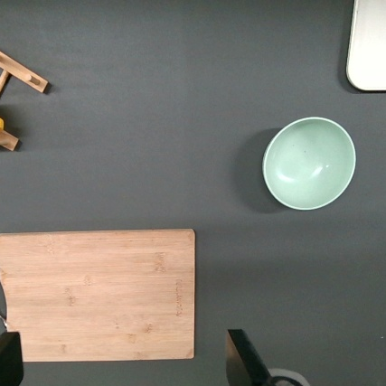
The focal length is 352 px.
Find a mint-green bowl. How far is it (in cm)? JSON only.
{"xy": [308, 163], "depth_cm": 54.4}
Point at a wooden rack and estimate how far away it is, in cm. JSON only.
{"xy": [16, 67], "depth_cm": 49.8}
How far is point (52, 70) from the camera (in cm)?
52.6
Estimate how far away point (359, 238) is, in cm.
58.3
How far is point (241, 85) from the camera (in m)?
0.53
